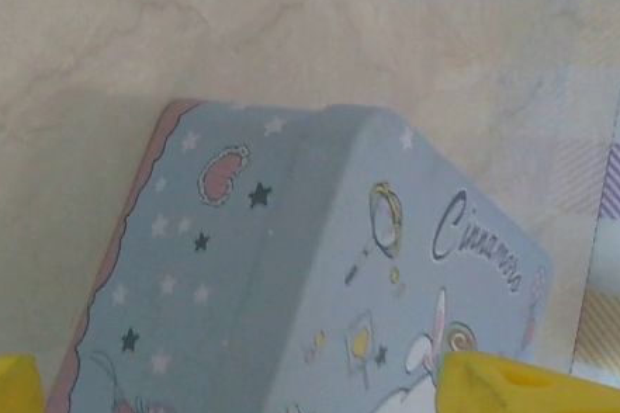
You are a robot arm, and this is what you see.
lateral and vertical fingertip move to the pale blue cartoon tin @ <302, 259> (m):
0.014 to the right; 0.003 up
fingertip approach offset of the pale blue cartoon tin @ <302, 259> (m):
0.031
